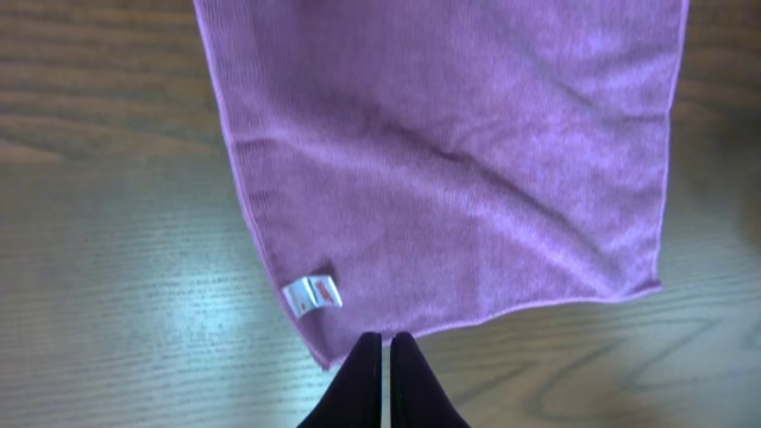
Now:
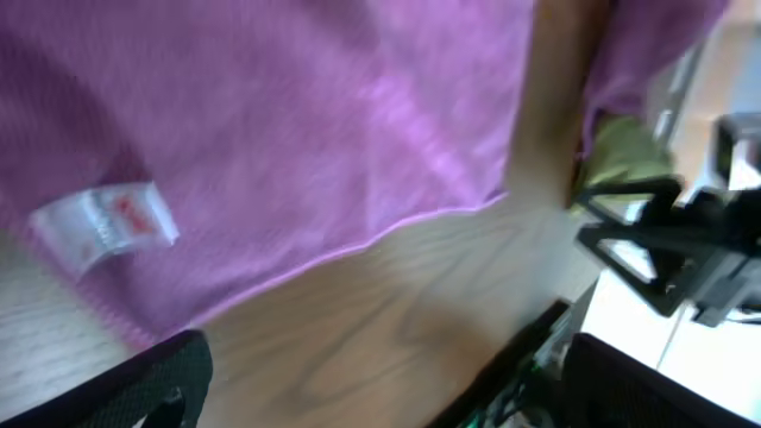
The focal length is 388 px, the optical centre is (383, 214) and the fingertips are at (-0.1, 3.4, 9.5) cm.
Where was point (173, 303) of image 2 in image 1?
[343, 339]
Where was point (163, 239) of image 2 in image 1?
[337, 304]
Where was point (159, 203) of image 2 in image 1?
[334, 286]
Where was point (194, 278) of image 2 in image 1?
[356, 327]
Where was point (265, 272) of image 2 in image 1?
[402, 329]
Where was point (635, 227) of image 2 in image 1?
out of view
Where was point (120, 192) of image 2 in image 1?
[318, 279]
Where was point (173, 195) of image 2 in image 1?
[345, 280]
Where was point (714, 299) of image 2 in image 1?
out of view
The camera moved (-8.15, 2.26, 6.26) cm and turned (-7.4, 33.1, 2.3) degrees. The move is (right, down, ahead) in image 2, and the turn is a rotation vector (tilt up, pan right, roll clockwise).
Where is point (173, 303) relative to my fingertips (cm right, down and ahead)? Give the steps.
Same point in image 1: (343, 339)
Lens distortion: small
Corrected for the turn = (343, 339) rotated by (7.4, -33.1, -2.3) degrees = (82, 317)
Parallax in x = 82 - 173 = -91 px
Pixels from centre = 82 - 383 = -301 px
Depth = (focal length · move right - pixels from centre · move ahead) / parallax = (388 · (-8.15) - (-301) · 6.26) / (-91) = (-3162.2 - (-1884.26)) / (-91) = -1277.94 / (-91) = 14.0 cm
Right of the camera = (x - centre x) · depth / focal length = (173 - 383) · 14.0 / 388 = -7.6 cm
Down from the camera = (y - centre y) · depth / focal length = (303 - 214) · 14.0 / 388 = 3.2 cm
Offset = (right, down, depth) - fingertips = (-7.6, 3.2, 14.0) - (-0.1, 3.4, 9.5) = (-7.5, -0.2, 4.5) cm
If I closed now, would that point be between the fingertips? no
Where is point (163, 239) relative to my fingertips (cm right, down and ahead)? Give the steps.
Same point in image 1: (337, 304)
Lens distortion: small
Corrected for the turn = (337, 304) rotated by (7.4, -33.1, -2.3) degrees = (68, 276)
Parallax in x = 68 - 163 = -95 px
Pixels from centre = 68 - 383 = -315 px
Depth = (focal length · move right - pixels from centre · move ahead) / parallax = (388 · (-8.15) - (-315) · 6.26) / (-95) = (-3162.2 - (-1971.9)) / (-95) = -1190.3 / (-95) = 12.5 cm
Right of the camera = (x - centre x) · depth / focal length = (163 - 383) · 12.5 / 388 = -7.1 cm
Down from the camera = (y - centre y) · depth / focal length = (239 - 214) · 12.5 / 388 = 0.8 cm
Offset = (right, down, depth) - fingertips = (-7.1, 0.8, 12.5) - (-0.1, 3.4, 9.5) = (-7.0, -2.6, 3.0) cm
If I closed now, would that point be between the fingertips? no
